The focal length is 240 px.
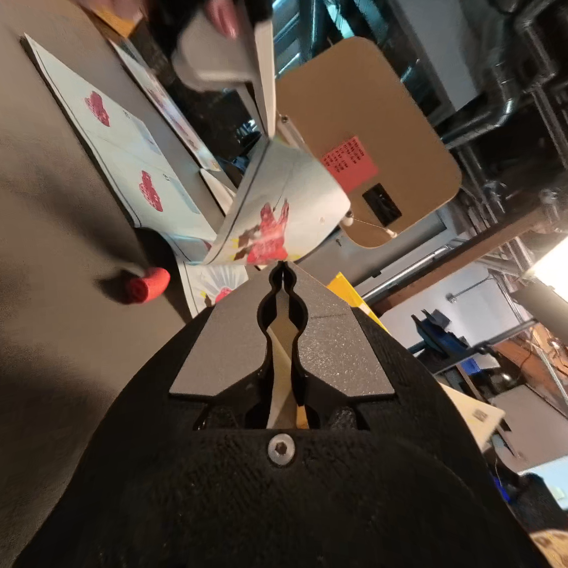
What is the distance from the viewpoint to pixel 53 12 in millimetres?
285

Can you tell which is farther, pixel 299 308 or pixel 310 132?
pixel 310 132

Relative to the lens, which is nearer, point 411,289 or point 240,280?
point 240,280

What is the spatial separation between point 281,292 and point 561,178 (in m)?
3.194

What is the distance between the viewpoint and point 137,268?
0.165 metres

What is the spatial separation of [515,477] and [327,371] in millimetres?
3908

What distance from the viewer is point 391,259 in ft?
13.478

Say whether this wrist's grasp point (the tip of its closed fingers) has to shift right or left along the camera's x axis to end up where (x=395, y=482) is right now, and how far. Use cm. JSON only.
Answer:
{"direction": "right", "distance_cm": 2.1}

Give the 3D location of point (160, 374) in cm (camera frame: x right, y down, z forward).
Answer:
(-3.6, 2.7, 7.0)

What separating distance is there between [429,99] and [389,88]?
382.9 centimetres

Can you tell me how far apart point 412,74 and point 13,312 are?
14.369 feet

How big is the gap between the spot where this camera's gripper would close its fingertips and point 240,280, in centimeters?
13.3

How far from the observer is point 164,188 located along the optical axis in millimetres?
262

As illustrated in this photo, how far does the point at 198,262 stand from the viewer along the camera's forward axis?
210 millimetres

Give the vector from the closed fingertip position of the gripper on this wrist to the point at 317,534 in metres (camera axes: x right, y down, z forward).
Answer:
(0.006, 0.055, -0.114)

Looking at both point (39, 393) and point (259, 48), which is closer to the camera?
point (39, 393)

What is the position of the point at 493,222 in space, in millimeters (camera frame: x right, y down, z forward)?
(2554, -751, 2900)

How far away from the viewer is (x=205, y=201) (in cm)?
35.8

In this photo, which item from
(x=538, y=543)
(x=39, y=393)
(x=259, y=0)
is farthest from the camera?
(x=538, y=543)

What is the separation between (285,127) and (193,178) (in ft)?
0.571

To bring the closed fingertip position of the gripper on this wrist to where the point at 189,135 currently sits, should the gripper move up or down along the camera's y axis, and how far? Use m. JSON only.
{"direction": "up", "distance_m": 0.293}

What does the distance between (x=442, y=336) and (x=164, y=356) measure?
2.505m

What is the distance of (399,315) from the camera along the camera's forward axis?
4697 millimetres

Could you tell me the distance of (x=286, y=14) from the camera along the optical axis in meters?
4.569

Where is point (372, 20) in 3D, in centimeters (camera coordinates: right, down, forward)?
(107.5, -319.7, 289.2)

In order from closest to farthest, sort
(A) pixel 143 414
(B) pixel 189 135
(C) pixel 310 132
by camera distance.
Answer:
(A) pixel 143 414 < (C) pixel 310 132 < (B) pixel 189 135

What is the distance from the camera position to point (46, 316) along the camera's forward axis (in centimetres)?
10.4
